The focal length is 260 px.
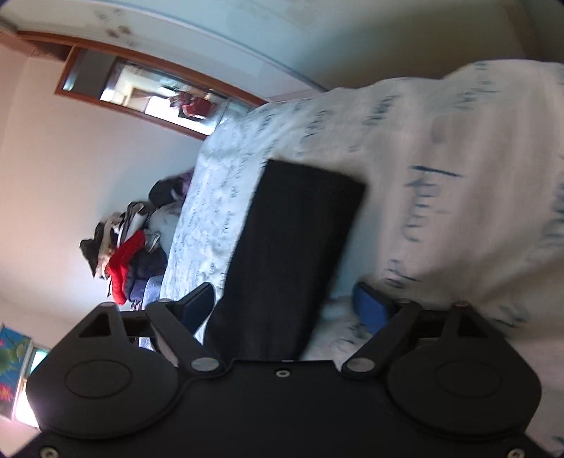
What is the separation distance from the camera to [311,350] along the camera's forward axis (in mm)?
159

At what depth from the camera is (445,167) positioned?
0.106 m

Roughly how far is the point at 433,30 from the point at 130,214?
8.042 ft

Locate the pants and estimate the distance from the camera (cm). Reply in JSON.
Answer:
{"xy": [293, 240], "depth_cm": 19.2}

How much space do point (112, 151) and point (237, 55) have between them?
1901mm

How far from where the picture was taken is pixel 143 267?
73.13 inches

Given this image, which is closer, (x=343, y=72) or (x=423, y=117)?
(x=423, y=117)

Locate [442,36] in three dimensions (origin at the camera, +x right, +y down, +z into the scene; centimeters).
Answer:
(28.4, -34.9, 31.3)

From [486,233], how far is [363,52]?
0.599 metres

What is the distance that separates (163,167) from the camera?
2306 mm

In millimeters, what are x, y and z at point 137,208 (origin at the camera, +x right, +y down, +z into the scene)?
(-1390, -189, 2153)

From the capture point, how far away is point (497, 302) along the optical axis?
7.4 cm

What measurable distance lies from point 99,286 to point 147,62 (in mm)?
2362

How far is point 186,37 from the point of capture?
748 mm

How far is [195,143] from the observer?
237.7 centimetres

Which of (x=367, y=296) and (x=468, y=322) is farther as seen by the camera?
(x=367, y=296)

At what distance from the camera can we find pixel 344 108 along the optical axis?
18.4cm

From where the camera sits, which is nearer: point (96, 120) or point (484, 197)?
point (484, 197)
